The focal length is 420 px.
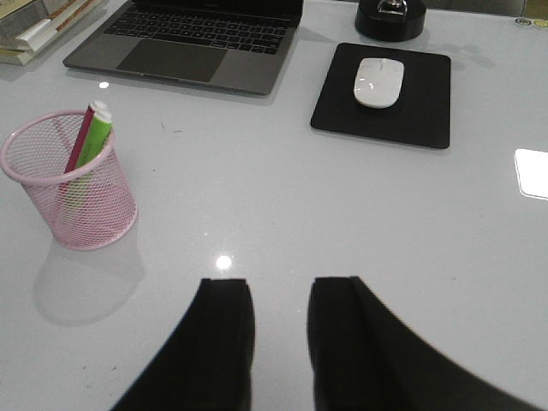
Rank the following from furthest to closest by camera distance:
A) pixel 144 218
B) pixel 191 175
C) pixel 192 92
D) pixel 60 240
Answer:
pixel 192 92
pixel 191 175
pixel 144 218
pixel 60 240

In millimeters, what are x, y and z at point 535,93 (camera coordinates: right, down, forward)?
(347, -134, 558)

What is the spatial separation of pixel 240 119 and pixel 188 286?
238 mm

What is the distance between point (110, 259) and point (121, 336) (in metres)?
0.080

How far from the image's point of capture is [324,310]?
0.324 ft

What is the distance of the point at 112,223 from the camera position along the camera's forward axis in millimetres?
395

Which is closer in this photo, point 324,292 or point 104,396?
point 324,292

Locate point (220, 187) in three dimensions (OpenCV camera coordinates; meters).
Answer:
(-0.055, -0.008, 0.454)

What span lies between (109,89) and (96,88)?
18mm

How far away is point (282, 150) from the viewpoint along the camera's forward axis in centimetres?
49.2

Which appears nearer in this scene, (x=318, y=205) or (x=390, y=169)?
(x=318, y=205)

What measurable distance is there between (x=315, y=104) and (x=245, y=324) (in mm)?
484

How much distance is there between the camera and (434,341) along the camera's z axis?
340mm

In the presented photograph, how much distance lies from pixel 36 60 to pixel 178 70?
0.223 meters

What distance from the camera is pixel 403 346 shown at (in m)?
0.080

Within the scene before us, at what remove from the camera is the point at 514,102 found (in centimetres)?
54.6

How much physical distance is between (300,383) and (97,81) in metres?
0.480

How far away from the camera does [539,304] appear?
0.360m

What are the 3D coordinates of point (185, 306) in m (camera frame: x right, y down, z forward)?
(-0.074, 0.095, 0.363)

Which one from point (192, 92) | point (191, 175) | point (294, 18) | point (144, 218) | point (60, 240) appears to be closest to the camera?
point (60, 240)

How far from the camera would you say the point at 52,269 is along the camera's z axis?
0.389 meters

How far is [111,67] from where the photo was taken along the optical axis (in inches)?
23.45
